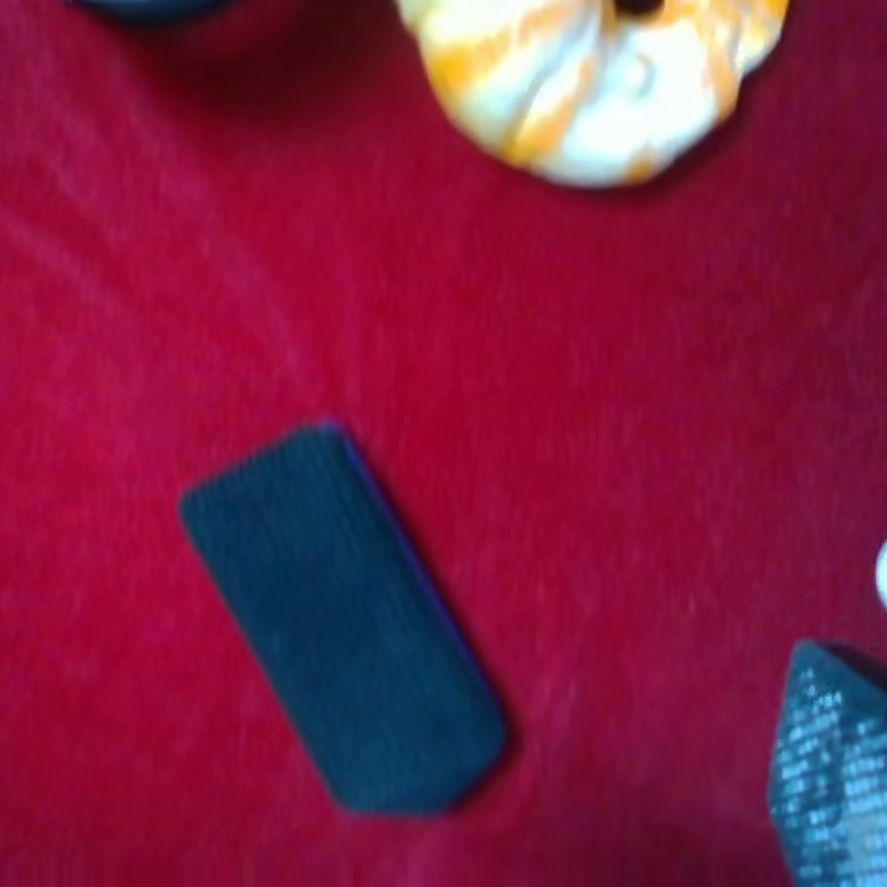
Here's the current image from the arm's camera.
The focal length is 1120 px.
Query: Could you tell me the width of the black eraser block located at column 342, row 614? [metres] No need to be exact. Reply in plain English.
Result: Width-wise, the black eraser block located at column 342, row 614 comes in at 0.05m.
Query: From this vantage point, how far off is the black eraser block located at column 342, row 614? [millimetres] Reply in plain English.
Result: The black eraser block located at column 342, row 614 appears at a camera distance of 318mm.
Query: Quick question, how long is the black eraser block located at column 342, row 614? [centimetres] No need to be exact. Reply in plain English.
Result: In the real world, the longest dimension of the black eraser block located at column 342, row 614 is about 12cm.
